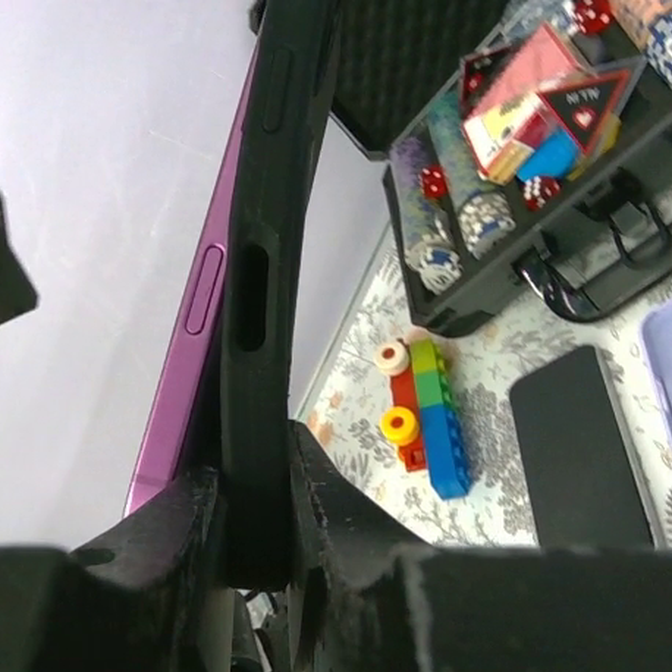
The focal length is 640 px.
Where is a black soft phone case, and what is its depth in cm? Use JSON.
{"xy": [589, 509], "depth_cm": 37.1}
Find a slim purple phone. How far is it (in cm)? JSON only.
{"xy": [191, 344], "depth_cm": 12.2}
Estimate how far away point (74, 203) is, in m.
0.656
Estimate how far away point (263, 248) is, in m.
0.117
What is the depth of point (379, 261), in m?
0.707
